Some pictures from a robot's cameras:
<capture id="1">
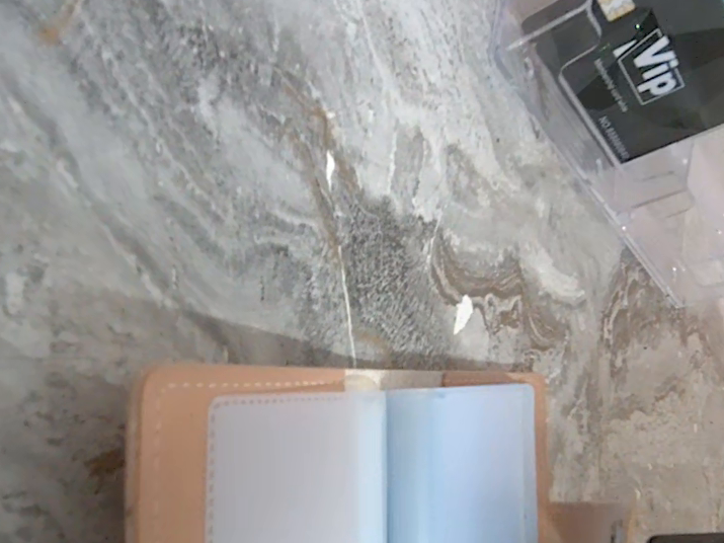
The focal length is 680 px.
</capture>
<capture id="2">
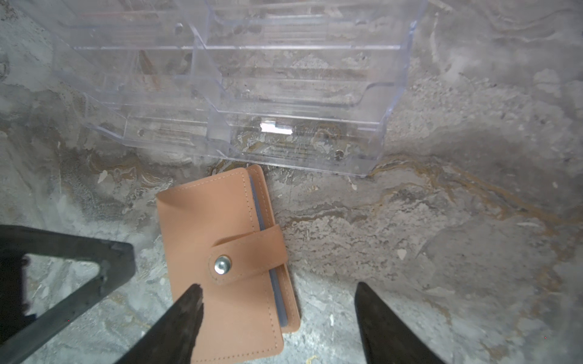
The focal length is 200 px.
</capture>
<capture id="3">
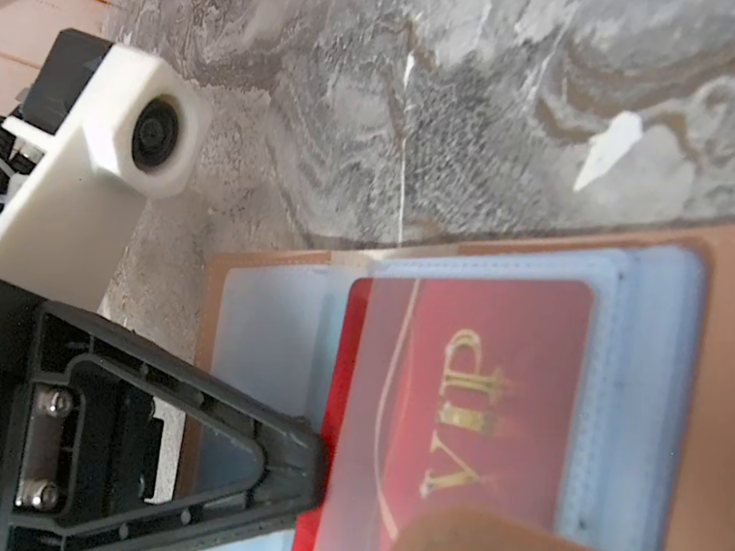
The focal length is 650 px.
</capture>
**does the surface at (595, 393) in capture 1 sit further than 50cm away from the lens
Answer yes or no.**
No.

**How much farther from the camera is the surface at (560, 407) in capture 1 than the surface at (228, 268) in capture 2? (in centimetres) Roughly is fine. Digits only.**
11

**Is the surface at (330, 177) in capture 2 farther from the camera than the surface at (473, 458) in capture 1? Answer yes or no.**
No.

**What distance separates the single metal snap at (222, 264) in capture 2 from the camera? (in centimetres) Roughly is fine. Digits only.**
12

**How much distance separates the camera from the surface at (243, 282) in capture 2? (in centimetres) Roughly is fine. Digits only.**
13

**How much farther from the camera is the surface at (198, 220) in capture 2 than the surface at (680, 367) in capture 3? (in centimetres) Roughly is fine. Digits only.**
4

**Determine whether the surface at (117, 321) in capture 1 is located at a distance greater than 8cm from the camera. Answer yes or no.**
Yes.

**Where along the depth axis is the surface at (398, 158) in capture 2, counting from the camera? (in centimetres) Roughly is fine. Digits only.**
13

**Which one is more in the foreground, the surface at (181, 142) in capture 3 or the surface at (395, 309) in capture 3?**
surface at (395, 309) in capture 3

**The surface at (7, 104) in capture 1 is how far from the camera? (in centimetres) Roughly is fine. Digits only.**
11

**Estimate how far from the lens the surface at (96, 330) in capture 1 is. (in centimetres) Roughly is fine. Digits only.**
11

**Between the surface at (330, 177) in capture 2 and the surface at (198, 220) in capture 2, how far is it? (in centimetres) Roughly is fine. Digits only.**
9

